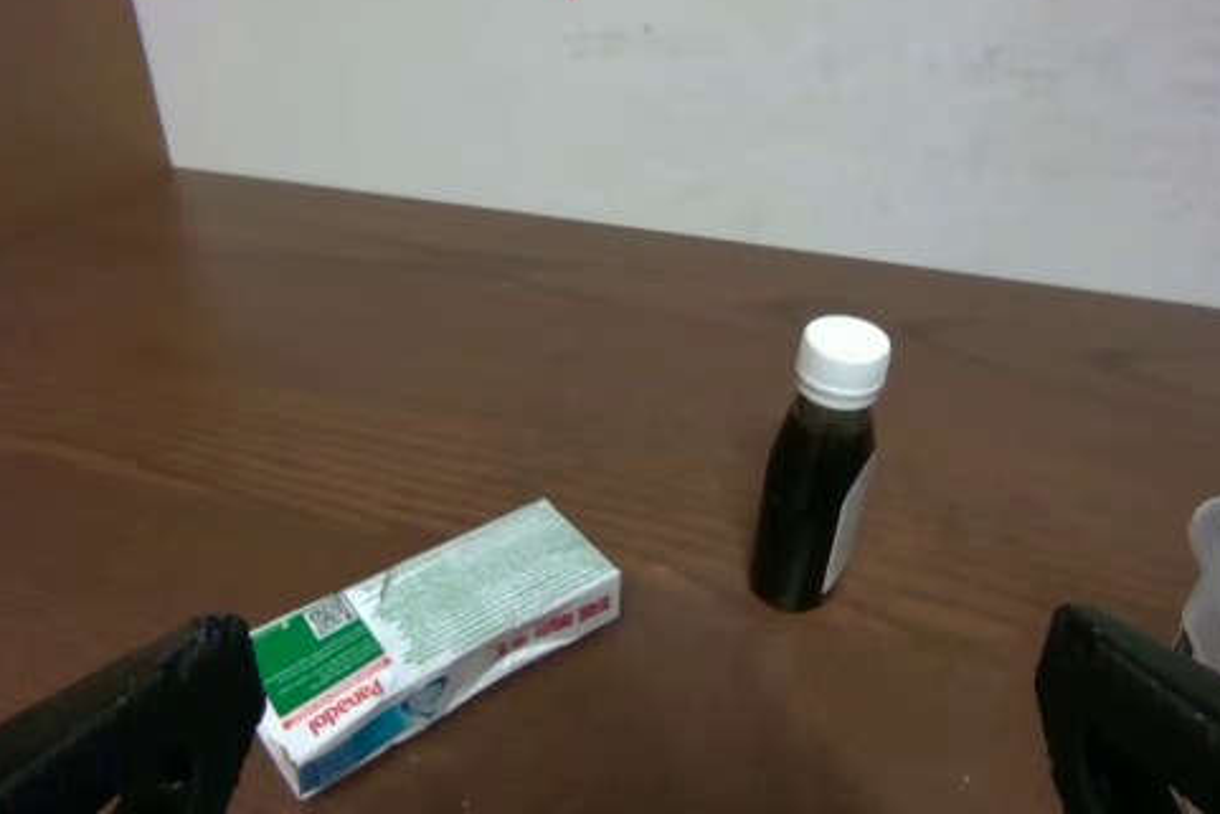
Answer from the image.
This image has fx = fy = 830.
Compared with the green-and-white Panadol box @ column 379, row 658, the white cap @ column 845, row 343 sits to the right in the photo.
In image terms, the vertical direction the green-and-white Panadol box @ column 379, row 658 must move to reach the white cap @ column 845, row 343 is up.
Moving the green-and-white Panadol box @ column 379, row 658 over to the bottle requires a horizontal shift in the frame to the right.
the on-screen vertical direction for getting the white cap @ column 845, row 343 to the bottle is down
